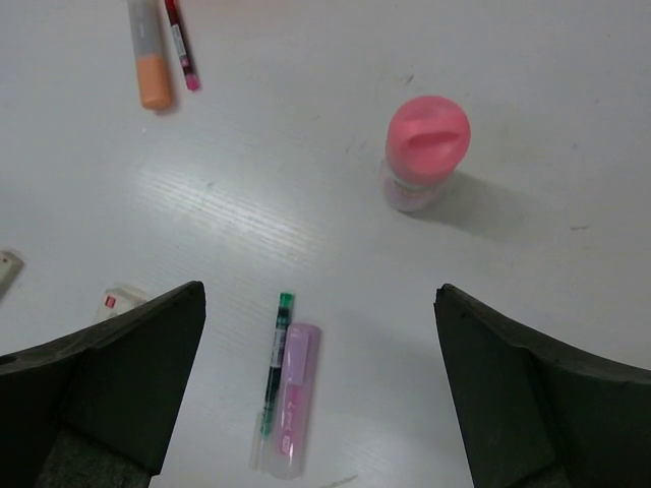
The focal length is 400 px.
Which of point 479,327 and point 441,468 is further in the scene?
point 441,468

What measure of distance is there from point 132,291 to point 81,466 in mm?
287

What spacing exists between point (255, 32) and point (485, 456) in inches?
14.18

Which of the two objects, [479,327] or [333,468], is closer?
[479,327]

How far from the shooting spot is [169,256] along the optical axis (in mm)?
339

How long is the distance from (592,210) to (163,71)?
14.57 inches

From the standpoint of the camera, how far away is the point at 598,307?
30.0cm

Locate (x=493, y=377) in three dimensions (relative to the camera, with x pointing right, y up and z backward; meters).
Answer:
(0.038, -0.033, -0.095)

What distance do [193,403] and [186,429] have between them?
0.02m

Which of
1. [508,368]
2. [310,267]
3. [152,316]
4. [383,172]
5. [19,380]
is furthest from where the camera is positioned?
[310,267]

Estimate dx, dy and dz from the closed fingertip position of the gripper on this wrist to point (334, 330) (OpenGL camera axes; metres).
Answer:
(0.006, -0.053, -0.170)

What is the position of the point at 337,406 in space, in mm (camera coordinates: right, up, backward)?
(2, -130, -314)

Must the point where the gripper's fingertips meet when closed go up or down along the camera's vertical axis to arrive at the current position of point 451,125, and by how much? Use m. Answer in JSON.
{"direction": "up", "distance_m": 0.075}

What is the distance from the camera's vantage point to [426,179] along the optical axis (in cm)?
20.9

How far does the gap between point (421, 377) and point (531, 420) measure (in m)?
0.24

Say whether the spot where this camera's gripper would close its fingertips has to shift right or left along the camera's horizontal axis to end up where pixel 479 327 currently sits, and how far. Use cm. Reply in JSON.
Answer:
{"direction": "right", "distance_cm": 4.4}

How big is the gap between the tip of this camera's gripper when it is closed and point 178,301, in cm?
4.9

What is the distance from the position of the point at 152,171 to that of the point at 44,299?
5.82 inches

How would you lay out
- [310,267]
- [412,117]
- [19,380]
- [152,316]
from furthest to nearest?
[310,267], [412,117], [152,316], [19,380]

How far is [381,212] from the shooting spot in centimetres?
32.3

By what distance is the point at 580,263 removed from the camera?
0.30m

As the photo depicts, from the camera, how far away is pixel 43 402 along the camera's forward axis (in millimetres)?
68

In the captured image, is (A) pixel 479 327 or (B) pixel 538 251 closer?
(A) pixel 479 327

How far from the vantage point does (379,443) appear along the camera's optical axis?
0.31 meters

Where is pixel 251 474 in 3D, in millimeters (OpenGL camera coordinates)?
(-66, -186, -316)

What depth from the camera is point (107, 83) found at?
0.36m

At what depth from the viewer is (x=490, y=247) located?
1.023 feet
